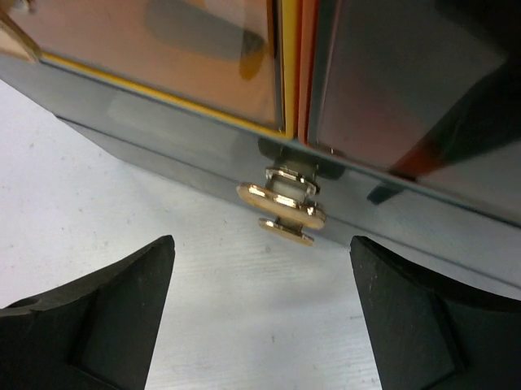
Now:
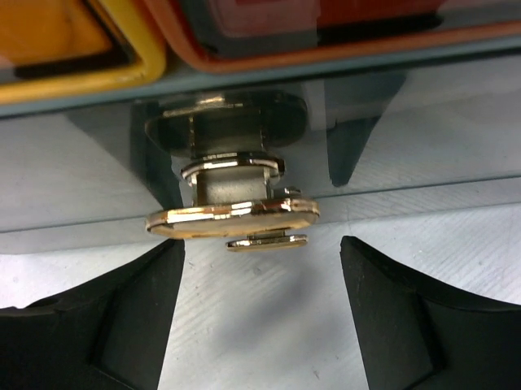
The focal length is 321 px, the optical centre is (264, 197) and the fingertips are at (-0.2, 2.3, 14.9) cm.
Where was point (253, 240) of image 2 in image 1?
[278, 224]
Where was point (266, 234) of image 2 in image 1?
[289, 223]
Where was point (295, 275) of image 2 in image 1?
[292, 265]
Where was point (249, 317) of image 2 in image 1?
[247, 276]
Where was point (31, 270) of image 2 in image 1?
[118, 172]
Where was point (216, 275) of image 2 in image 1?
[238, 238]
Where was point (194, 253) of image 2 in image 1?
[232, 215]
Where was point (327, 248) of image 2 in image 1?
[324, 258]
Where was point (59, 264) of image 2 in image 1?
[136, 177]
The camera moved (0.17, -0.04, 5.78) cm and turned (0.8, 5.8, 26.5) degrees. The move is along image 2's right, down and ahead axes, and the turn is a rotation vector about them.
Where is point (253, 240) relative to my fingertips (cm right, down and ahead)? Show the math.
Match in image 1: (278, 224)
Lens distortion: small
Corrected for the turn = (278, 224) rotated by (-0.8, -5.8, -26.5) degrees = (258, 227)
Disparity in y = 227 - 240 = -13 px
Pixels from centre = 227 - 197 = 30 px
Depth = (focal length * move down - pixels from centre * move ahead) / disparity = (321 * (-0.04) - 30 * 5.78) / (-13) = (-12.84 - 173.4) / (-13) = -186.24 / (-13) = 14.3 cm
Right of the camera = (x - centre x) * depth / focal length = (253 - 264) * 14.3 / 321 = -0.5 cm
Down from the camera = (y - centre y) * depth / focal length = (240 - 197) * 14.3 / 321 = 1.9 cm
From the fingertips = (right, down, depth) - fingertips = (-0.5, 1.9, 14.3) - (-0.2, 2.3, 14.9) = (-0.3, -0.4, -0.6) cm
Between the fingers? yes
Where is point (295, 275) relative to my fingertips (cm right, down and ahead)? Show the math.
Match in image 1: (292, 265)
Lens distortion: small
Corrected for the turn = (292, 265) rotated by (-0.8, -5.8, -26.5) degrees = (289, 257)
Disparity in y = 257 - 275 = -18 px
Pixels from centre = 257 - 197 = 60 px
Depth = (focal length * move down - pixels from centre * move ahead) / disparity = (321 * (-0.04) - 60 * 5.78) / (-18) = (-12.84 - 346.8) / (-18) = -359.64 / (-18) = 20.0 cm
Right of the camera = (x - centre x) * depth / focal length = (295 - 264) * 20.0 / 321 = 1.9 cm
Down from the camera = (y - centre y) * depth / focal length = (275 - 197) * 20.0 / 321 = 4.9 cm
From the fingertips = (right, down, depth) - fingertips = (1.9, 4.9, 20.0) - (-0.2, 2.3, 14.9) = (2.1, 2.6, 5.1) cm
Between the fingers? no
